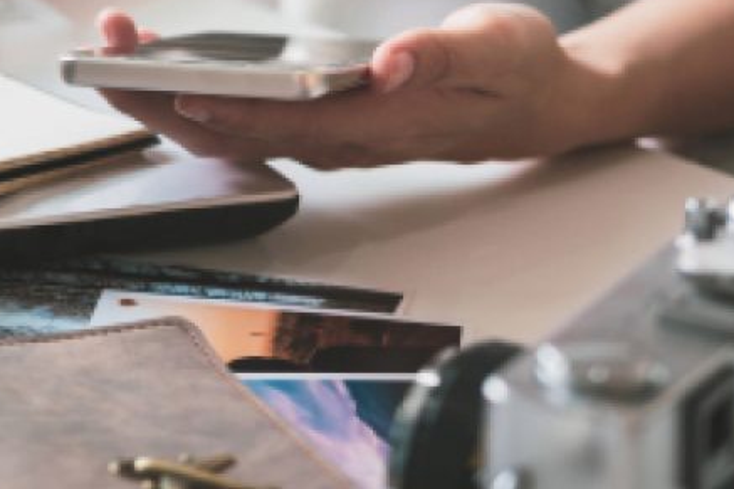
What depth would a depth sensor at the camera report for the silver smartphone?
77.6 cm.
